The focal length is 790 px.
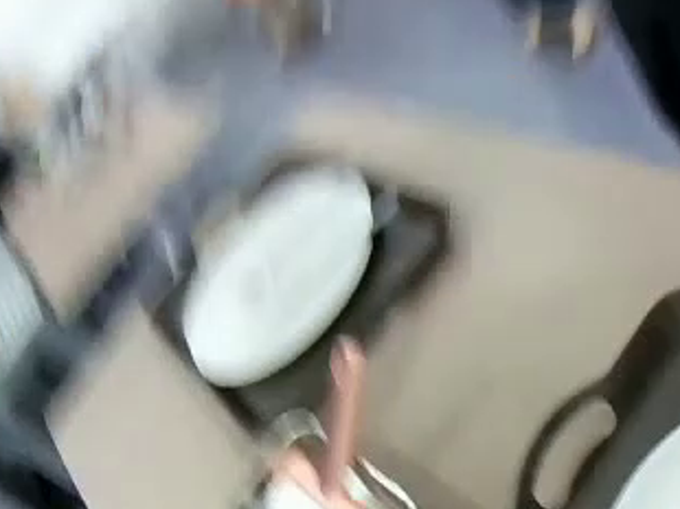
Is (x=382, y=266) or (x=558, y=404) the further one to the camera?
(x=382, y=266)

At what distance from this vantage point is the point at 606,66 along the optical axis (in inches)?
89.95

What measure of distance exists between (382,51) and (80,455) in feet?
8.638

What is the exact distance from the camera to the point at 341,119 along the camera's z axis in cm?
108.8

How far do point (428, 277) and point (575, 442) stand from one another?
26.0 centimetres

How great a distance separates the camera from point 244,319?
902 millimetres

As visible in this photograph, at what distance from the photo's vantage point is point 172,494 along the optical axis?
780 millimetres

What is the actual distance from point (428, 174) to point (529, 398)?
34.6 cm

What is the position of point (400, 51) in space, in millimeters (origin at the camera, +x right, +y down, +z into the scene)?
(233, -832, 3183)

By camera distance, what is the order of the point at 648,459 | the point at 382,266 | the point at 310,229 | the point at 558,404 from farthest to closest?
1. the point at 310,229
2. the point at 382,266
3. the point at 558,404
4. the point at 648,459

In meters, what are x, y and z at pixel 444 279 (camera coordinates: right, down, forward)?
(0.096, 0.023, 0.733)

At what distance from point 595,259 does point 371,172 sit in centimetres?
36.6

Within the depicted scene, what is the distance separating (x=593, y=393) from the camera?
51.3 cm

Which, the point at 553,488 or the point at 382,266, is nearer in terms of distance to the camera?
the point at 553,488

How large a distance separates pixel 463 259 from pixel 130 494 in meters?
0.442

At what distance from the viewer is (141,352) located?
1.011 m

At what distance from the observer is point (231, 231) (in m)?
1.060

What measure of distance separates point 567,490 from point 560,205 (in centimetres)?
28.9

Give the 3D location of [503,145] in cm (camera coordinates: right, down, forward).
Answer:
(16.9, -11.5, 81.6)

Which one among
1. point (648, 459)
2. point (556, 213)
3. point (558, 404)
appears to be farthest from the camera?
point (556, 213)

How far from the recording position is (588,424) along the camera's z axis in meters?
0.528

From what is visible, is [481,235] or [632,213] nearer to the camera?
[632,213]

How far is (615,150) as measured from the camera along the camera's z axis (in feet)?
6.608
